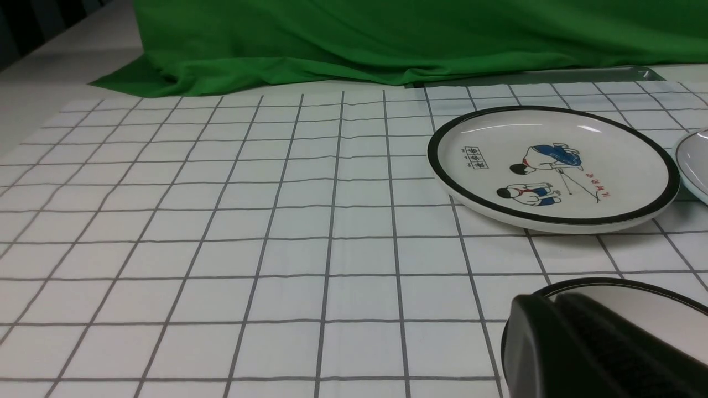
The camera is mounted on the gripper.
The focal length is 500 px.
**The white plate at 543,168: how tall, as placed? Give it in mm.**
Its top is 23 millimetres up.

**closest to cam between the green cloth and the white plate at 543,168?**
Closer: the white plate

